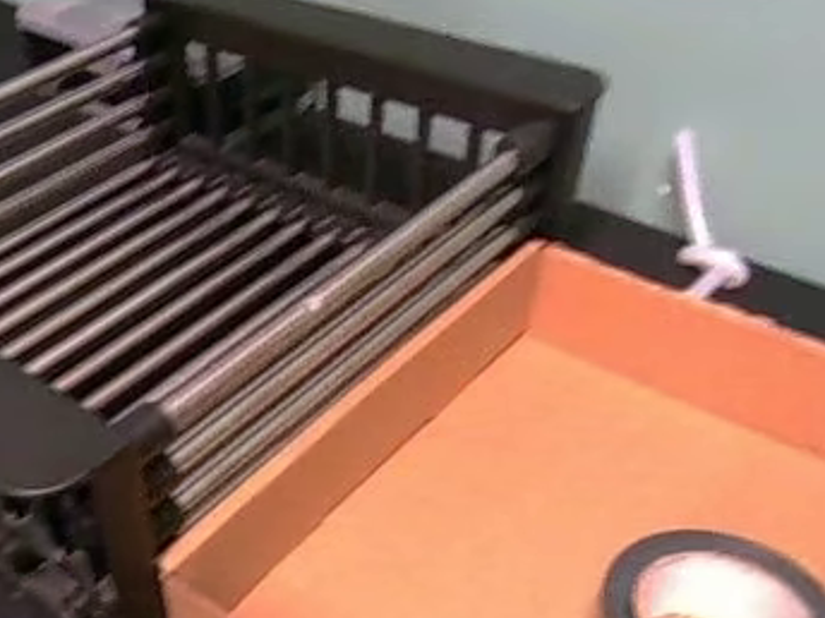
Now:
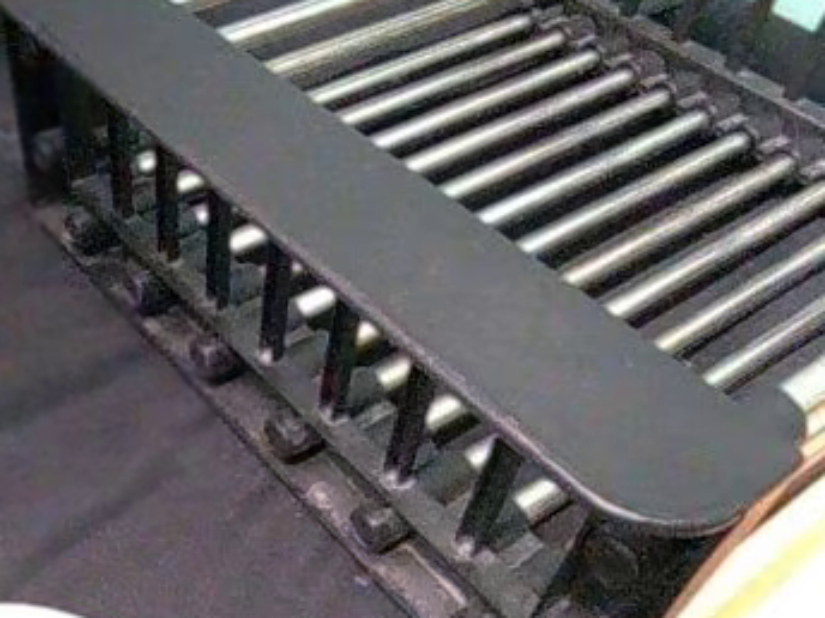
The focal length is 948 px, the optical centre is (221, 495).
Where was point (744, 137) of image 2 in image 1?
[302, 222]
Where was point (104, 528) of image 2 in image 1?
out of view
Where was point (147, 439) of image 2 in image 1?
out of view
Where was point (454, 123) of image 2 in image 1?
[92, 253]
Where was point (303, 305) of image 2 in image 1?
out of view
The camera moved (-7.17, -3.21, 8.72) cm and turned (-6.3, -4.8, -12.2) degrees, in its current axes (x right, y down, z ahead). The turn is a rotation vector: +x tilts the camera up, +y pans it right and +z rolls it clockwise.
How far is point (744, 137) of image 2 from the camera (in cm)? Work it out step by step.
Same point in image 1: (302, 222)
Lens distortion: small
Corrected for the turn = (302, 222) rotated by (6.3, 4.8, 12.2) degrees = (457, 135)
Disparity in x = 457 - 744 = -287 px
Pixels from centre = 457 - 221 = 236 px
Depth = (focal length * move right - pixels from centre * move ahead) / disparity = (948 * (-7.17) - 236 * 8.72) / (-287) = (-6797.16 - 2057.92) / (-287) = -8855.08 / (-287) = 30.9 cm
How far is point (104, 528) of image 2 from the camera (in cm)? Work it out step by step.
Same point in image 1: out of view, so can't triangulate
Depth ~ 21.9 cm
